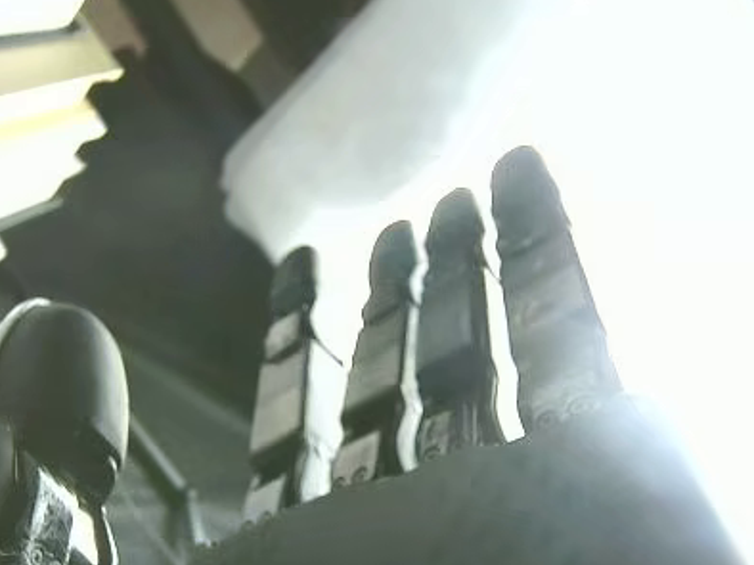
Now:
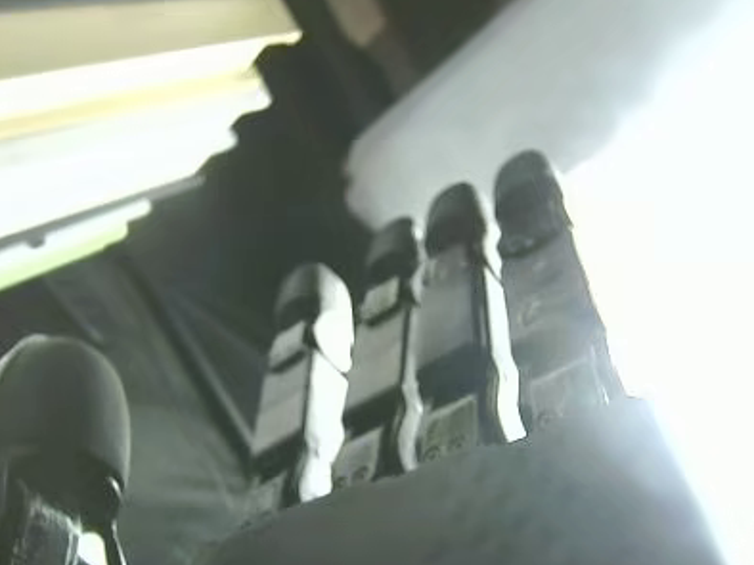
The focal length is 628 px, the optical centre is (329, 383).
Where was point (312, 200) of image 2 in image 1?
[196, 215]
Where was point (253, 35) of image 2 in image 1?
[78, 75]
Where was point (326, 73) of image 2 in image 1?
[197, 93]
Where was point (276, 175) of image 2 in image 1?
[157, 193]
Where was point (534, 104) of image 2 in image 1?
[380, 114]
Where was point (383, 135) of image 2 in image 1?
[251, 149]
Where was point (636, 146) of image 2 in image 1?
[471, 146]
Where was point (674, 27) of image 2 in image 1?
[486, 40]
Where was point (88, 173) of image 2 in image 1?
out of view
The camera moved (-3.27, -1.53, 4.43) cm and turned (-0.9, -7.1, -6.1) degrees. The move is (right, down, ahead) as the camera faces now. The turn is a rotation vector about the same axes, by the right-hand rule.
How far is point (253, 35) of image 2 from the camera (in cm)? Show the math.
Same point in image 1: (78, 75)
Lens distortion: small
With the camera's turn undone = (78, 75) rotated by (0.9, 7.1, 6.1) degrees = (196, 54)
Shift in x = 196 - 253 = -57 px
Pixels from centre = 196 - 329 = -133 px
Depth = (focal length × move right - pixels from centre × move ahead) / shift = (628 × (-3.27) - (-133) × 4.43) / (-57) = (-2053.56 - (-589.19)) / (-57) = -1464.37 / (-57) = 25.7 cm
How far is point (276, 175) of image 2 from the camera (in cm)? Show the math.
Same point in image 1: (157, 193)
Lens distortion: small
With the camera's turn undone = (157, 193) rotated by (0.9, 7.1, 6.1) degrees = (259, 174)
Shift in x = 259 - 276 = -17 px
Pixels from centre = 259 - 329 = -70 px
Depth = (focal length × move right - pixels from centre × move ahead) / shift = (628 × (-3.27) - (-70) × 4.43) / (-17) = (-2053.56 - (-310.1)) / (-17) = -1743.46 / (-17) = 102.6 cm
